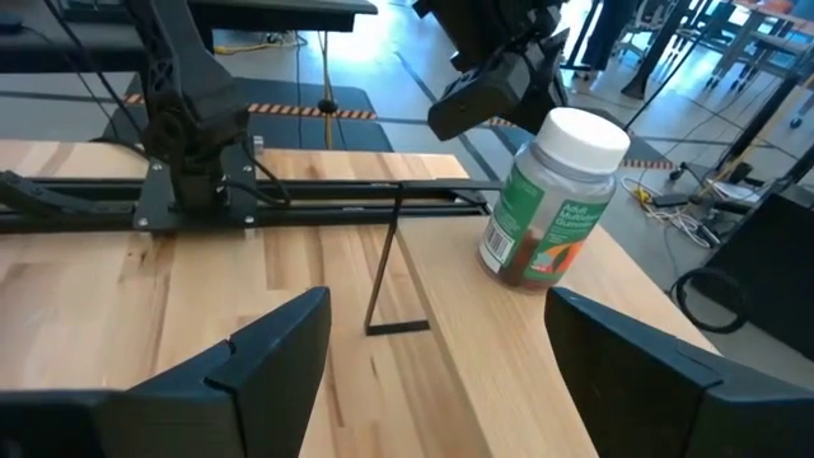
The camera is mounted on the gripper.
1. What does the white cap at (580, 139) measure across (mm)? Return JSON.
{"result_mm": 48}
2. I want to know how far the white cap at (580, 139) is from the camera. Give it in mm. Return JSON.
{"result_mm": 225}
